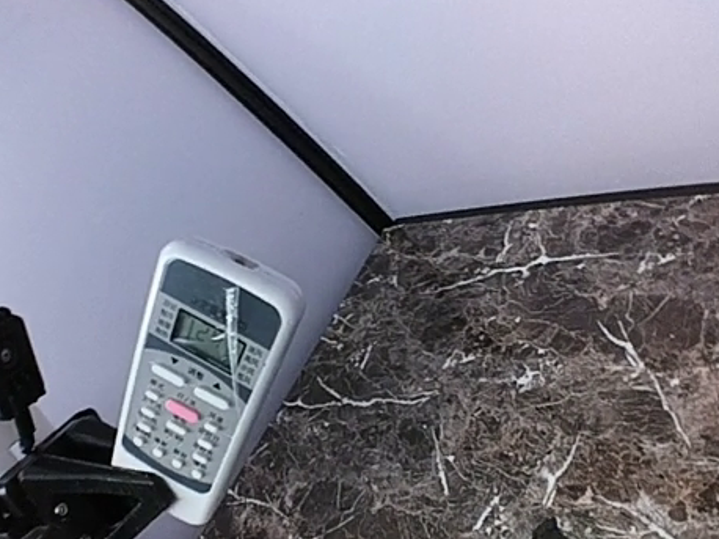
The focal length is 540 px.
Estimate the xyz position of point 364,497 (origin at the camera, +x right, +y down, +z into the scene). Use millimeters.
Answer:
(10, 255, 570)

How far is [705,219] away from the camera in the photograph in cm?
48.5

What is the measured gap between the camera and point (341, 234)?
3.101 ft

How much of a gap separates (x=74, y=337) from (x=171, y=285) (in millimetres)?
590

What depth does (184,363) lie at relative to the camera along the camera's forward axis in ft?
0.61

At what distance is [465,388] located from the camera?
22.83 inches

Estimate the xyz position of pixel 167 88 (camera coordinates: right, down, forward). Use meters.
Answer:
(-0.289, -0.281, 0.758)

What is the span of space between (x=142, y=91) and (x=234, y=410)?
0.69 metres

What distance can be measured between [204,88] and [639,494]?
2.582 ft

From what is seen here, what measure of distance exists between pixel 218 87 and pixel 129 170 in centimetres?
20.6

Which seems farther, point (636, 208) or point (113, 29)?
point (113, 29)

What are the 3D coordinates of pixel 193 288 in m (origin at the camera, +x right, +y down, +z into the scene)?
(-0.057, 0.006, 0.178)

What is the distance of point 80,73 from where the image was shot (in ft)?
2.22

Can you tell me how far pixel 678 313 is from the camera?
44.9cm

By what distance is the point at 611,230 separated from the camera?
1.884 ft

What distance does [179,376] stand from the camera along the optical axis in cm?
19.0

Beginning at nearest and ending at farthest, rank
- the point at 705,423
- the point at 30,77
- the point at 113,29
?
the point at 705,423 → the point at 30,77 → the point at 113,29

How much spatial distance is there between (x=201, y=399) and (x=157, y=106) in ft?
2.22

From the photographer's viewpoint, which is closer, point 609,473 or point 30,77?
point 609,473

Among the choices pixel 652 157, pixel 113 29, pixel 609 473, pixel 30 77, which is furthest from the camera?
pixel 113 29

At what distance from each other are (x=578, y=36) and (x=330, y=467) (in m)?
0.57

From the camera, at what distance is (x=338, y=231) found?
3.092 ft

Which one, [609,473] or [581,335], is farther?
[581,335]
